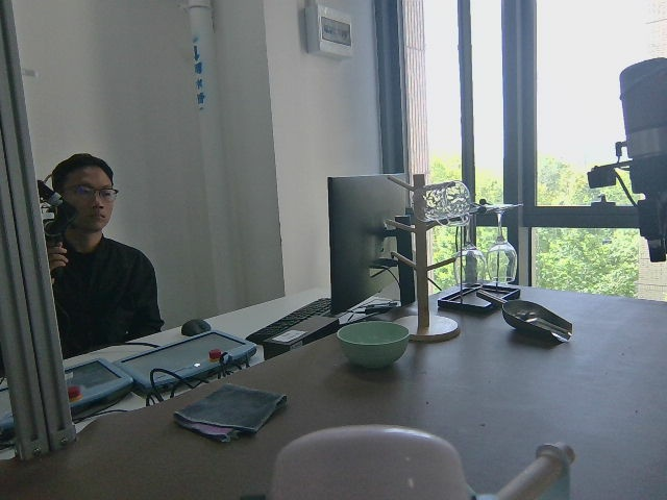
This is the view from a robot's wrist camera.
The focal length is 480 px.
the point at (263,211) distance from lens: 8.7 ft
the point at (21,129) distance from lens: 2.0 ft
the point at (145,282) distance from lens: 5.9 ft
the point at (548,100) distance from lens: 8.7 ft
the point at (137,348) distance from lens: 4.4 ft
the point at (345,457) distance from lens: 0.4 ft
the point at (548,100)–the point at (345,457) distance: 9.5 ft
